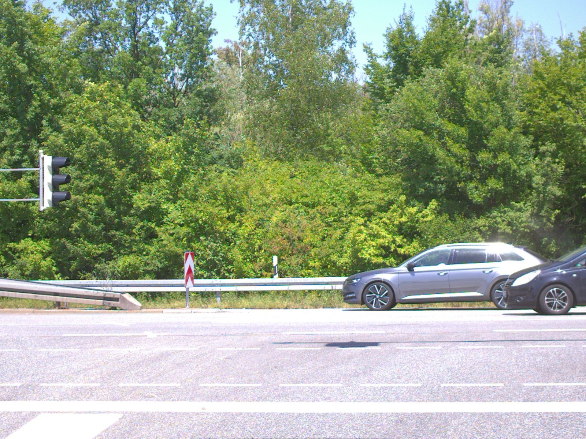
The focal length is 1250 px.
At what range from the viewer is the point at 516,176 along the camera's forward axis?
32531mm

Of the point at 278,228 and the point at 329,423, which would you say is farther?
the point at 278,228

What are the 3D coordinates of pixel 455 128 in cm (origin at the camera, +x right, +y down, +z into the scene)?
(430, -241, 3322)

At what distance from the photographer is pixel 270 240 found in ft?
116

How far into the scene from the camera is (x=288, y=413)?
925 cm

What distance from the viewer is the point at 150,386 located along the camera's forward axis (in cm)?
1081

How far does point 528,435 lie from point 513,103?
25658mm

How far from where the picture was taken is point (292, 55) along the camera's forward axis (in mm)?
43736

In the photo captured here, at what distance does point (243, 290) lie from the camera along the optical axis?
3425cm

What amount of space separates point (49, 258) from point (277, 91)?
1224 cm

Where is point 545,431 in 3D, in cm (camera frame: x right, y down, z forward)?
(168, 140, 837)

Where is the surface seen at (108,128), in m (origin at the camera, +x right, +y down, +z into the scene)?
(-5.40, -2.65, 36.82)

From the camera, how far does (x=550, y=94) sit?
33063mm

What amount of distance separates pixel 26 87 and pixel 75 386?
2771 centimetres

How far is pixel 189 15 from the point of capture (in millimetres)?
42881

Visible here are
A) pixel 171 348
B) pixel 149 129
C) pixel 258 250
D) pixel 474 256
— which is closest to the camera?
pixel 171 348

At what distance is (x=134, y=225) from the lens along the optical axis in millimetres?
36468

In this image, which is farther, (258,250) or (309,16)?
(309,16)

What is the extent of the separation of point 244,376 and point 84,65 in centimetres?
3154

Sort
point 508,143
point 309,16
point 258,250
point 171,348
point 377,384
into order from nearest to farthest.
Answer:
point 377,384 < point 171,348 < point 508,143 < point 258,250 < point 309,16

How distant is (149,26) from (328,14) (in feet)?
22.1

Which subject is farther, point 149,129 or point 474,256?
point 149,129

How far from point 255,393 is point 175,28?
31653 millimetres
